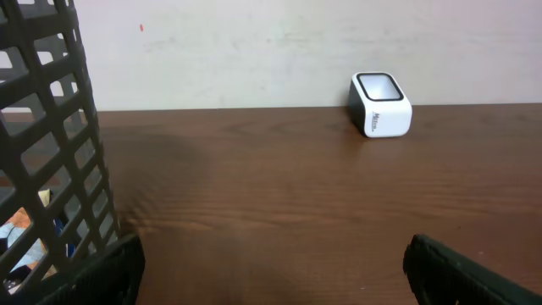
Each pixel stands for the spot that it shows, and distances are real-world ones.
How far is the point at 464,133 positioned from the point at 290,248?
0.433 meters

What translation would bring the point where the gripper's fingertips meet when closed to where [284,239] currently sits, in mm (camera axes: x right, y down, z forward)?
(14, 61, 208)

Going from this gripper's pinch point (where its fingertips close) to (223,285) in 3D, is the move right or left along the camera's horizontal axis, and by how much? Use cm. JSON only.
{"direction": "left", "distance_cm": 4.5}

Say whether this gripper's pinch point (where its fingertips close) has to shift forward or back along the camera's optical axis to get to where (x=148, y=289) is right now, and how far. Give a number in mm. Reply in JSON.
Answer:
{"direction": "forward", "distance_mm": 156}

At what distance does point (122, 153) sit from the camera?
0.446 meters

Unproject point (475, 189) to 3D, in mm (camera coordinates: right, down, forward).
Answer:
(280, 50, 376)

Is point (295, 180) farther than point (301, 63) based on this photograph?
No

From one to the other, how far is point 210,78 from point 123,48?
16.7cm

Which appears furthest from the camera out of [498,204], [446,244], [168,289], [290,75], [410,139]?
[290,75]

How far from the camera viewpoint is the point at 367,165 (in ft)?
1.389

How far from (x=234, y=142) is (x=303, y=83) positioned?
0.210m

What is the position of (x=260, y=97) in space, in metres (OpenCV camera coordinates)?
(-0.027, -0.119, 0.587)

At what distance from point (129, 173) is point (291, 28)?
380 mm

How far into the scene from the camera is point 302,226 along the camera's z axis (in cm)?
31.9

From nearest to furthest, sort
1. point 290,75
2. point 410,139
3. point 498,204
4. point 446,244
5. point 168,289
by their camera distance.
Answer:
point 168,289 < point 446,244 < point 498,204 < point 410,139 < point 290,75

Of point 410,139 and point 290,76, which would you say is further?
point 290,76

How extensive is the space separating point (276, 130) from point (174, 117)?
216 millimetres

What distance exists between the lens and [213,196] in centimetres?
36.2

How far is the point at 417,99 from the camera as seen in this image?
621 millimetres

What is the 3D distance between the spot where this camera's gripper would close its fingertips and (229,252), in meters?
0.209

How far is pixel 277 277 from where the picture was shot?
263 mm

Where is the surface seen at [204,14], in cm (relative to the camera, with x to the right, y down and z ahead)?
(-12.3, -25.0, 49.4)

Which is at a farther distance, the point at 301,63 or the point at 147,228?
the point at 301,63

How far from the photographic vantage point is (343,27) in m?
0.527

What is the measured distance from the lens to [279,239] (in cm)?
30.3

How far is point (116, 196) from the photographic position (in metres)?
0.358

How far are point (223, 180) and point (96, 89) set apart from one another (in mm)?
368
